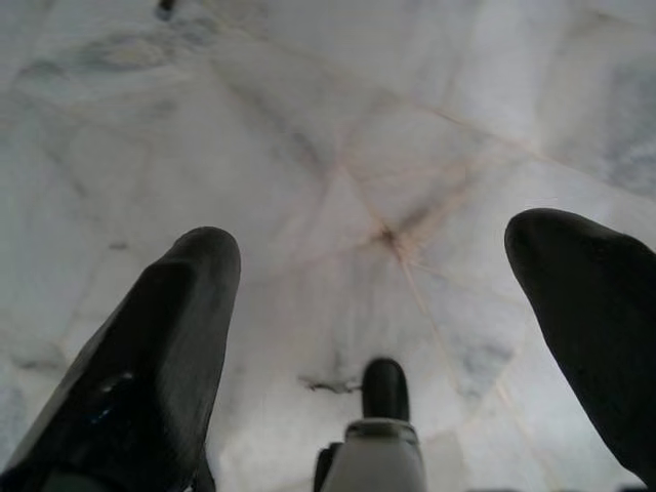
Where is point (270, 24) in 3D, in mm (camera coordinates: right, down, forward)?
(-113, -428, 797)

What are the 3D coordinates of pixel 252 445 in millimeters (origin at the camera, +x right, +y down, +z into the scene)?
(-120, 319, 654)

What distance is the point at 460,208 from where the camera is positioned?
0.66m

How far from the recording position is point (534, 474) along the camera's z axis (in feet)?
1.98

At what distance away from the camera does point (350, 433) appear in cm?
38.6

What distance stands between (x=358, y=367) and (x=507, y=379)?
22.6cm

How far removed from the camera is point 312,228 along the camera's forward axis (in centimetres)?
67.8

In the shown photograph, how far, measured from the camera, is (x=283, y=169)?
0.70 meters

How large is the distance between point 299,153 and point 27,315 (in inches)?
22.80

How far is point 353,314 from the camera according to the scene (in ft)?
2.15

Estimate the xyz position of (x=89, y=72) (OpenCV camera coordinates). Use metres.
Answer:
(-0.489, -0.354, 0.841)

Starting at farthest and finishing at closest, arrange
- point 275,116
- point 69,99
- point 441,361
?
point 69,99 → point 275,116 → point 441,361

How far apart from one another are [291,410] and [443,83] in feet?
1.93

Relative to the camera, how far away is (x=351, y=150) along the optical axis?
2.257 ft

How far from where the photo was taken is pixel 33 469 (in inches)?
2.53

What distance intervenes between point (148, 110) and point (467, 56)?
609 mm

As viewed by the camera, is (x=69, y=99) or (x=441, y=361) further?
(x=69, y=99)

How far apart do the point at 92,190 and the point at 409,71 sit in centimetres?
64.1

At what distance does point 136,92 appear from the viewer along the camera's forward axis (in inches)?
32.50

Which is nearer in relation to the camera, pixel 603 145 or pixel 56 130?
pixel 603 145

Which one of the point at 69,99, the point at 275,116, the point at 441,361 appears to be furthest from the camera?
the point at 69,99

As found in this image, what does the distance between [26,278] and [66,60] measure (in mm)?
450
